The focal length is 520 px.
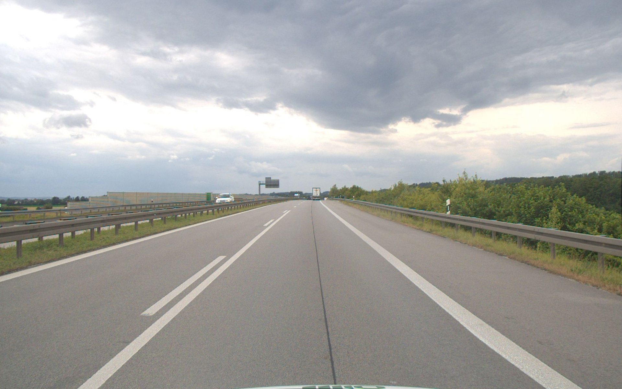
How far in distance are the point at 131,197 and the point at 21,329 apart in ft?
217

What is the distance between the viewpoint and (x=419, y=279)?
31.3 feet

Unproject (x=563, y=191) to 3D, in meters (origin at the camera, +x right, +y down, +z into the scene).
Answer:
(10.42, 0.01, 22.04)

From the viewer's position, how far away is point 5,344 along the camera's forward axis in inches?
207

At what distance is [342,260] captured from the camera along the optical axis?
1209cm

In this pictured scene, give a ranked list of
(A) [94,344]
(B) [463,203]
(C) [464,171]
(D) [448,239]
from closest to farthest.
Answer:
(A) [94,344] → (D) [448,239] → (B) [463,203] → (C) [464,171]

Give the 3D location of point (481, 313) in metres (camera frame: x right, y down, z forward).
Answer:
(2.15, 1.51, 6.78)

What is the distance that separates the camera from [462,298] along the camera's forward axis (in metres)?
7.84

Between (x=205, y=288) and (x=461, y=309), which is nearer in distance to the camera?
(x=461, y=309)

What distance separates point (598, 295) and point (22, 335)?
7.94 m

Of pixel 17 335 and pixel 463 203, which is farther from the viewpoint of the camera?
pixel 463 203

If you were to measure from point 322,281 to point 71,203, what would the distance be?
48504mm

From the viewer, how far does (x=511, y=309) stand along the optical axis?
7138 mm

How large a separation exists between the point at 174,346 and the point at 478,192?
25335 mm

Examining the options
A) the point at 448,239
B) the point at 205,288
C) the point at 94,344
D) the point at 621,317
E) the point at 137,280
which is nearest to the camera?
the point at 94,344

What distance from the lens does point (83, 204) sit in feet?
177

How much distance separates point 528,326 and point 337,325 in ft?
7.41

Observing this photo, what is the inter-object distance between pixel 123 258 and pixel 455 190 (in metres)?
20.8

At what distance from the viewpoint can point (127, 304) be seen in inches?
281

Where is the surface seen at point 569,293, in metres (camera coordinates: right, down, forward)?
(3.99, 1.53, 8.24)

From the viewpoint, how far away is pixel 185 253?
13.3 metres

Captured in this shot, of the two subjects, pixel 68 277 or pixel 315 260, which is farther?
pixel 315 260

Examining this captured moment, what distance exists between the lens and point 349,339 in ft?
18.1
